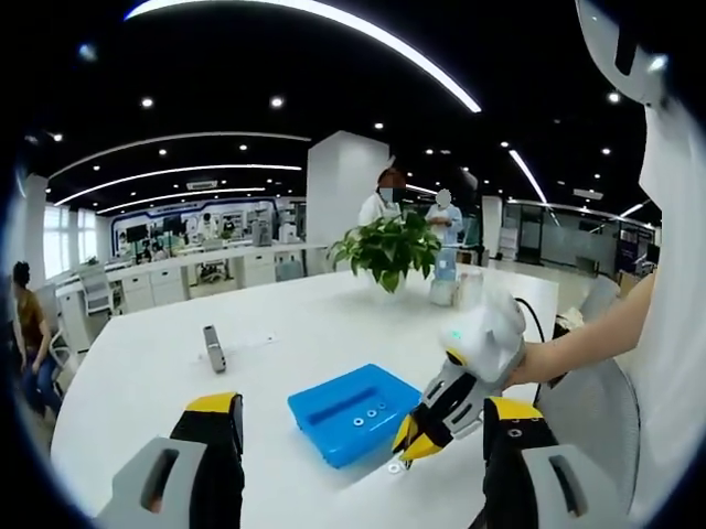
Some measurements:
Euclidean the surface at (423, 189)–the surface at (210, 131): 4.43m
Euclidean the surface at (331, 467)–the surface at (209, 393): 0.27m
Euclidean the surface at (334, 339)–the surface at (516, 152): 3.61m
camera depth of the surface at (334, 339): 0.58m
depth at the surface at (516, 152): 2.46m
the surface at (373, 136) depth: 3.09m
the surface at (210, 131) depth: 2.29m
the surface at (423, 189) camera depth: 4.87m
